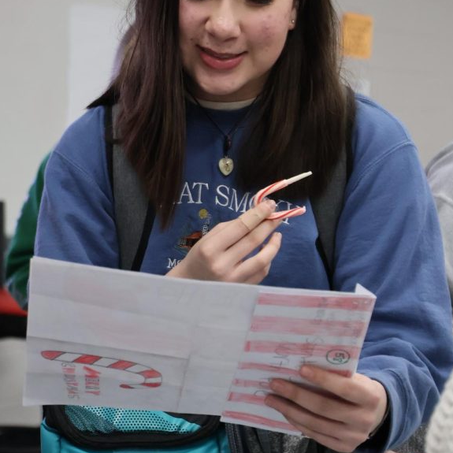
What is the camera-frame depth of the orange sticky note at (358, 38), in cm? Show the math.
Edge pixels: (357, 13), (357, 59)
True size across the line of sight ≈ 24.1 cm
Size in the image = 59 − 13 = 46 px
Focal length ≈ 1010 px
Depth = focal length × true size ÷ size in the image = 1010 × 24.1 ÷ 46 = 529.2 cm
